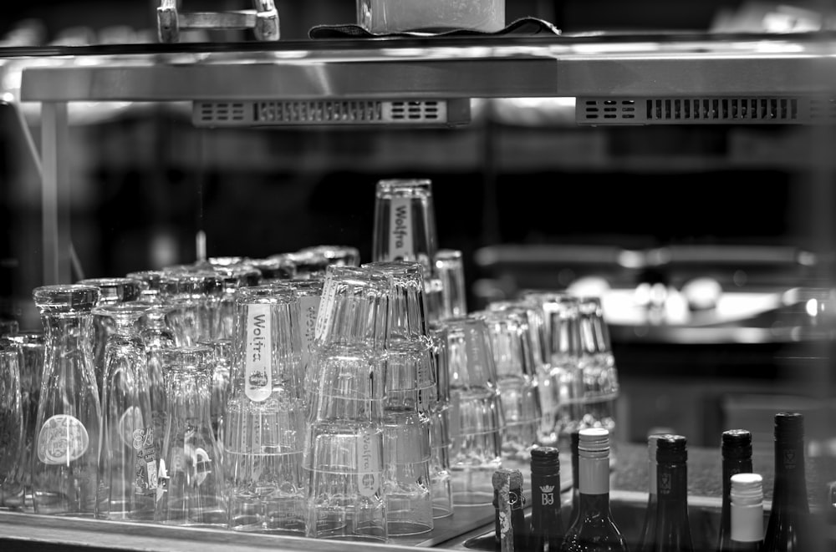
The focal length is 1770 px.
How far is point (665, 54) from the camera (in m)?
1.848
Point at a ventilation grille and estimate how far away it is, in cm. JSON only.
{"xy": [328, 112], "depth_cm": 207.6}
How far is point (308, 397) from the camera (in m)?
1.853
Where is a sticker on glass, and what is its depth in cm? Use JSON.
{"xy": [258, 353], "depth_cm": 186.9}
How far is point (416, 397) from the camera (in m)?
1.868
